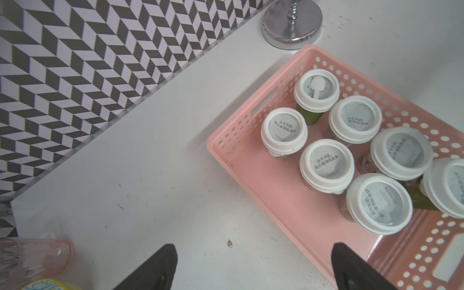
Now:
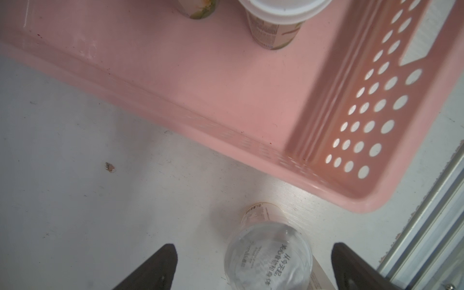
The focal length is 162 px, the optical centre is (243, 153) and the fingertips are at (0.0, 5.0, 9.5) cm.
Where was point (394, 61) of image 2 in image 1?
[429, 268]
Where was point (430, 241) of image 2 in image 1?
out of view
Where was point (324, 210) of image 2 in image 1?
out of view
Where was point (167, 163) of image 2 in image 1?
[265, 258]
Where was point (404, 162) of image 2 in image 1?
out of view
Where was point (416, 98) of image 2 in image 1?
out of view
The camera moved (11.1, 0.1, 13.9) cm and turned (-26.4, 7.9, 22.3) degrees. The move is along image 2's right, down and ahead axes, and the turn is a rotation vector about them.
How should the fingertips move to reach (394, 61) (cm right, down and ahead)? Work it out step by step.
Same point in image 1: (429, 268)
Lens distortion: small, but non-square pixels can throw off triangulation
Depth ~ 11.6 cm
Right of the camera ~ 10.8 cm
Down from the camera ~ -6.2 cm
From the fingertips = (right, down, depth) - fingertips = (10.8, -6.2, 11.6) - (0.0, 5.0, 9.5) = (10.8, -11.2, 2.1) cm
Between the fingers? no
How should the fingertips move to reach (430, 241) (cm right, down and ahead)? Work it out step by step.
Same point in image 1: out of view, so can't triangulate
Depth ~ 18.5 cm
Right of the camera ~ 21.5 cm
Down from the camera ~ 9.4 cm
From the fingertips = (right, down, depth) - fingertips = (21.5, 9.4, 18.5) - (0.0, 5.0, 9.5) = (21.5, 4.4, 9.0) cm
Between the fingers? no
